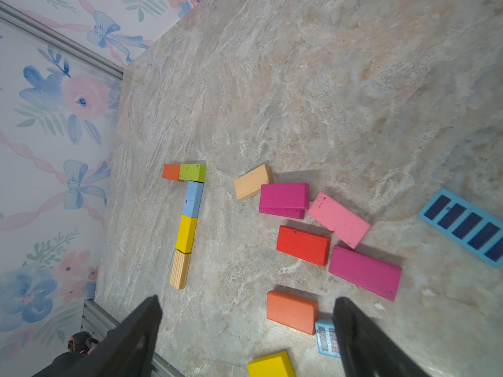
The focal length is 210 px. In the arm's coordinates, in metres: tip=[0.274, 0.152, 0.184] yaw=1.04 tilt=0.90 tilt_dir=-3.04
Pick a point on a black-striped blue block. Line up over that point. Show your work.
Black-striped blue block: at (473, 228)
Going straight down, the gripper lands at: (344, 269)
Gap right in the image ≈ 0.101 m
Gap up in the image ≈ 0.038 m
Image right, in the arm's axes = (cos(yaw), sin(yaw)) = (cos(1.04), sin(1.04)) = (0.506, 0.862)
Image up, in the arm's axes = (-sin(yaw), cos(yaw)) = (-0.862, 0.506)
Move = gap right × image right + gap up × image up = 0.101 × (0.506, 0.862) + 0.038 × (-0.862, 0.506) = (0.018, 0.106) m
New position = tip + move = (0.274, 0.152) + (0.018, 0.106) = (0.292, 0.258) m
Length of the move = √(0.018² + 0.106²) = 0.108 m
Lined up before moving (within 0.02 m)? 0.108 ≥ 0.02, so no
